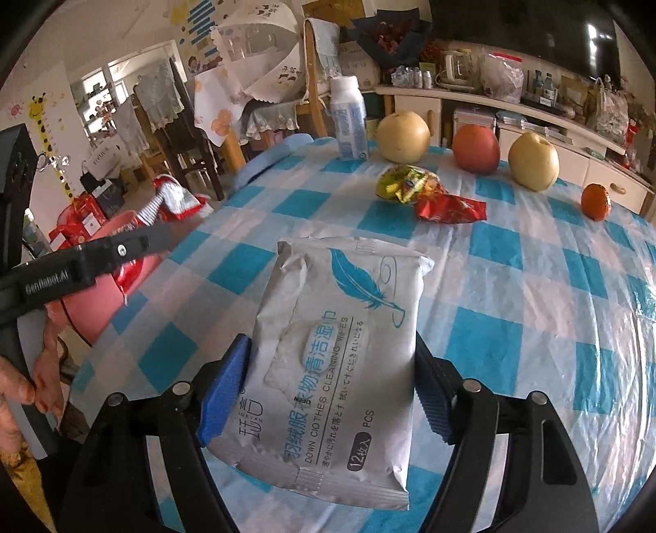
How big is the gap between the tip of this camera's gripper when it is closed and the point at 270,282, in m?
0.044

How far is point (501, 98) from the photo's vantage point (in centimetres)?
77.1

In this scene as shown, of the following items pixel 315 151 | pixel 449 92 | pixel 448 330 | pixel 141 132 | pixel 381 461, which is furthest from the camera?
pixel 141 132

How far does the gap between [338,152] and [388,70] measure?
109.4cm

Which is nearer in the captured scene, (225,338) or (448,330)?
(448,330)

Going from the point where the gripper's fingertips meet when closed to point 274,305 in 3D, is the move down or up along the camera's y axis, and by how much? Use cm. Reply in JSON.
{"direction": "up", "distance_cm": 2.0}

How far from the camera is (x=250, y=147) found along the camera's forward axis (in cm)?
149.6

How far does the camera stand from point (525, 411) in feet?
0.187

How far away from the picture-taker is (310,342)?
0.106 m

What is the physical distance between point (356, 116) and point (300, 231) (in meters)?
0.199

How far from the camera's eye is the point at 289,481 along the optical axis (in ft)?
0.243

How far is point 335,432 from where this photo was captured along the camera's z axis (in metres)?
0.084

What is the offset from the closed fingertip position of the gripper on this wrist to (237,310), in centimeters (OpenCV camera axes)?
(-7.7, -0.4, 6.8)

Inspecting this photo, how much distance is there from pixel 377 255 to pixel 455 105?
130.8 centimetres

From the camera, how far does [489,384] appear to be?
12.2 cm

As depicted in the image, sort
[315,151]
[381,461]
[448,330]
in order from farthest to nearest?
[315,151]
[448,330]
[381,461]

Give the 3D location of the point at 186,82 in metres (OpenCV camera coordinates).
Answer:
(-0.711, -0.939, 0.833)

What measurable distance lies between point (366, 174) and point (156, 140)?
1.523 metres

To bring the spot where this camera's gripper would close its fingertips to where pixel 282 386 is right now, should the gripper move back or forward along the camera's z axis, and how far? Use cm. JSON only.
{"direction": "back", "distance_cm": 3.3}

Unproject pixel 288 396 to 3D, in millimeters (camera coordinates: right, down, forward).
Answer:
(-17, 51, 93)

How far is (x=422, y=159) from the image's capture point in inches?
13.32

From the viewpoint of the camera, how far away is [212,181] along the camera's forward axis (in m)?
1.308

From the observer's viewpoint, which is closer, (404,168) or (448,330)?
(448,330)

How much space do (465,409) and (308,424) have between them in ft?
0.194

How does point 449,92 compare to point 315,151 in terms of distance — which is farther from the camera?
point 449,92

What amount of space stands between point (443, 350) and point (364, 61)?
1.529 meters

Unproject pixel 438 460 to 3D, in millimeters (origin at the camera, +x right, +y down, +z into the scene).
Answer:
(59, 104, 100)
